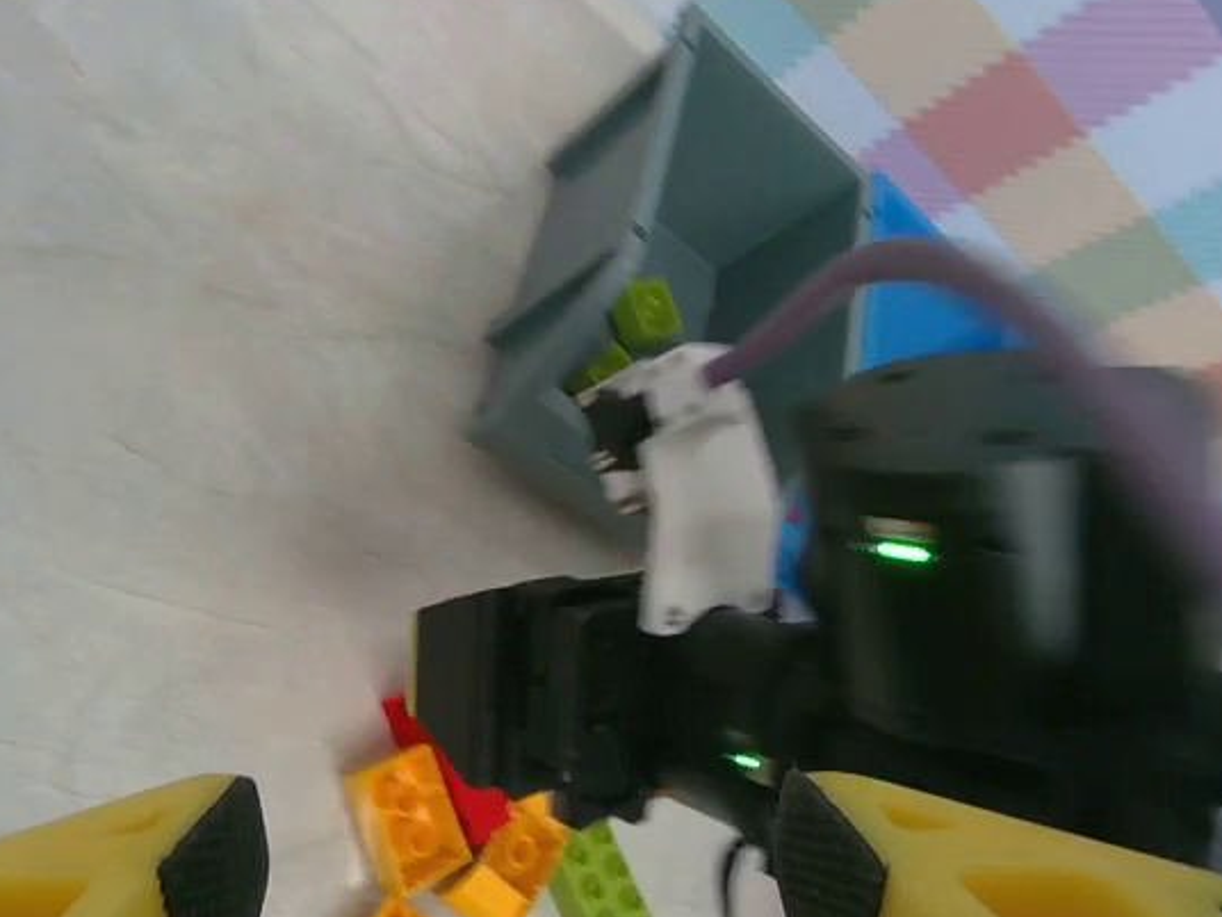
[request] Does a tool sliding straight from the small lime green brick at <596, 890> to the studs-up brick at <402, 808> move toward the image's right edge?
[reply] No.
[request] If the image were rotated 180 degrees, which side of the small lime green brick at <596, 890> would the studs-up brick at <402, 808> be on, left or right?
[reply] Right.
